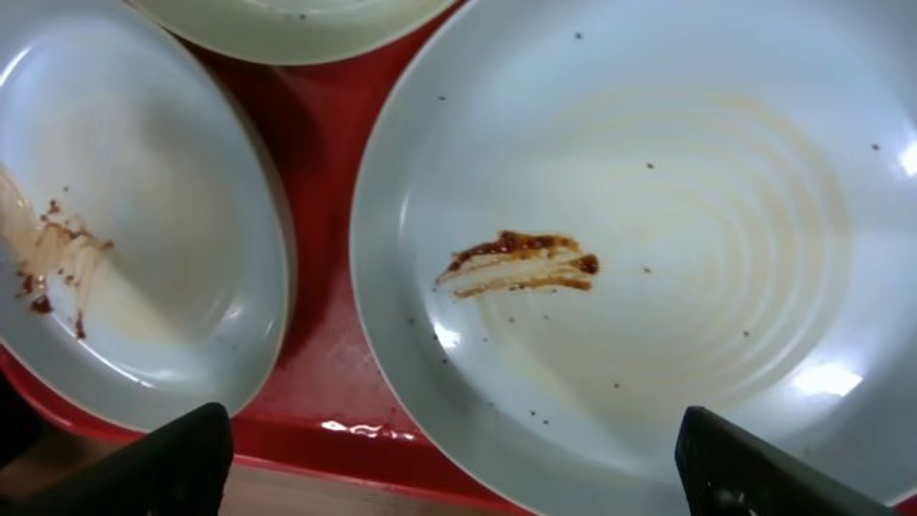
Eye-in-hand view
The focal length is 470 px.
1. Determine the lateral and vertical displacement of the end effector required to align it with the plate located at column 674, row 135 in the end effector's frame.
Right 65 mm; up 47 mm
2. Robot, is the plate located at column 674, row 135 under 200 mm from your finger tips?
Yes
